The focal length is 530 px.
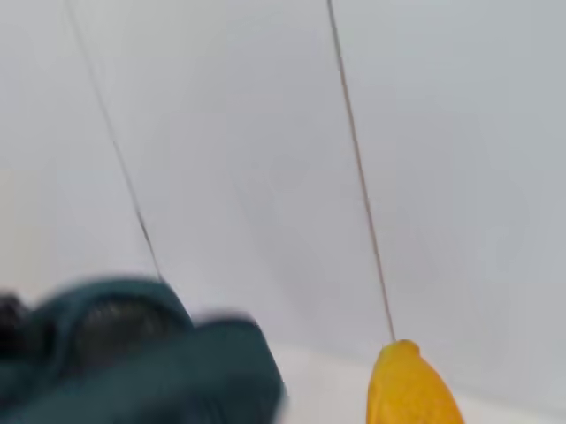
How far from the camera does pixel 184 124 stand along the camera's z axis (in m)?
0.578

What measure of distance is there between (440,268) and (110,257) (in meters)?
0.536

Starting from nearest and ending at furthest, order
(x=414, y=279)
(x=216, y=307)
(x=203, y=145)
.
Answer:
(x=414, y=279) → (x=203, y=145) → (x=216, y=307)

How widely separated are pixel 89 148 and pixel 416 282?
47.6 cm

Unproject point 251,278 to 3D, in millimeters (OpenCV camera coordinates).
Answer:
(-43, 74, 613)

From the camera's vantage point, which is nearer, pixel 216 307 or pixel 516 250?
pixel 516 250

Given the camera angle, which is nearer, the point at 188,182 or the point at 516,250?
the point at 516,250

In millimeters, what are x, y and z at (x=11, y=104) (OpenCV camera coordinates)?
(-417, -165, 812)

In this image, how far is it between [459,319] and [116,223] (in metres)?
0.497

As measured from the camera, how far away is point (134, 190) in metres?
0.687

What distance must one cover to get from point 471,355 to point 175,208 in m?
0.371

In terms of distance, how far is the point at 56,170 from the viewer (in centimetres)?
80.4

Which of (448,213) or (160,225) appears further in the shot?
(160,225)

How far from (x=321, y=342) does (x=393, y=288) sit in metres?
0.133

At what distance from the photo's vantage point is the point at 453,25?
14.36 inches

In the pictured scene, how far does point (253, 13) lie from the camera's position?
0.463 m

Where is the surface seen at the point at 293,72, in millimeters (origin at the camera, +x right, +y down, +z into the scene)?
(4, -122, 462)

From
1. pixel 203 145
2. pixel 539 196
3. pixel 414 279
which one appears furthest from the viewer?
pixel 203 145

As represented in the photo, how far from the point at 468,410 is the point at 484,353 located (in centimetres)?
5.3

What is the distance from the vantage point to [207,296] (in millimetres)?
683

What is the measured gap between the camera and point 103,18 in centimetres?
59.1

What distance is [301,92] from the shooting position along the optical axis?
46.6 cm

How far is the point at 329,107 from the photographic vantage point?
45.3 centimetres
